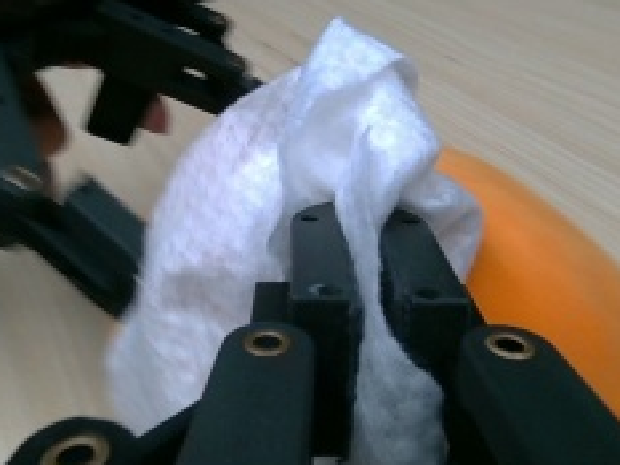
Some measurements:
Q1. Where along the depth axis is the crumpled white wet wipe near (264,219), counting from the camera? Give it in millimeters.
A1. 98

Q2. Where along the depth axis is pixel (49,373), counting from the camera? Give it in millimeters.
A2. 228

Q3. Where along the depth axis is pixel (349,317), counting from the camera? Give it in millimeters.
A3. 73

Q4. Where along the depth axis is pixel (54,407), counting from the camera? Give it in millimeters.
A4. 217

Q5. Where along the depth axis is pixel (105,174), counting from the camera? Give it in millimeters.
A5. 326

